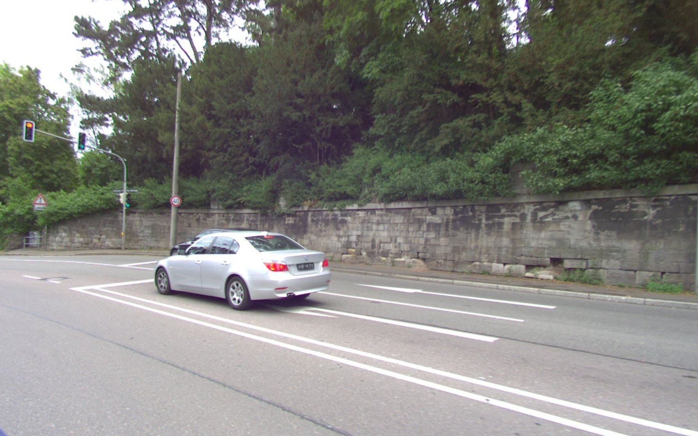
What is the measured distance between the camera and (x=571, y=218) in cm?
1088

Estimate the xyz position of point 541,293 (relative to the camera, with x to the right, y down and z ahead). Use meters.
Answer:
(4.33, 1.65, 9.67)

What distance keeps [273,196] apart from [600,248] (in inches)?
526

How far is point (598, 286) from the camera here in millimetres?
10093

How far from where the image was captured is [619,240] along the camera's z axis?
10.1 m

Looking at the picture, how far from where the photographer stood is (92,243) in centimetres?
2485

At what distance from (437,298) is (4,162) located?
38.8 metres

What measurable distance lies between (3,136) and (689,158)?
42.3 meters

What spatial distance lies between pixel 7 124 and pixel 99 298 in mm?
31696

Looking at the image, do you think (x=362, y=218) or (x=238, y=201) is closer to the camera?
(x=362, y=218)

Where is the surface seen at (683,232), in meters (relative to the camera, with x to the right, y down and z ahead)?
(7.14, 0.30, 9.39)

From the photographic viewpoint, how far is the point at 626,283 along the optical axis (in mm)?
9947

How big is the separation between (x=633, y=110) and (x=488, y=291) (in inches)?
193

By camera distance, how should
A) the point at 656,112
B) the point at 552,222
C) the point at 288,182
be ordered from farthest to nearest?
the point at 288,182, the point at 552,222, the point at 656,112

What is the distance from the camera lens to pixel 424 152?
15570 mm

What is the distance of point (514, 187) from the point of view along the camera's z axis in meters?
11.9

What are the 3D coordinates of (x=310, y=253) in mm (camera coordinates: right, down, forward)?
(-734, 643, 7816)

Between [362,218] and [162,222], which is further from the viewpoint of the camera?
[162,222]

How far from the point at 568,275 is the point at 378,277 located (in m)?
4.99

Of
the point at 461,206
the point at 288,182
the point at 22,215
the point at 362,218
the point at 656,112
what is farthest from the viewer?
the point at 22,215

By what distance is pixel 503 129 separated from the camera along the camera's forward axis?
12.4 m

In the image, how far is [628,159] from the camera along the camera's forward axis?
9.74 meters

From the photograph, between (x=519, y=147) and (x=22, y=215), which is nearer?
(x=519, y=147)
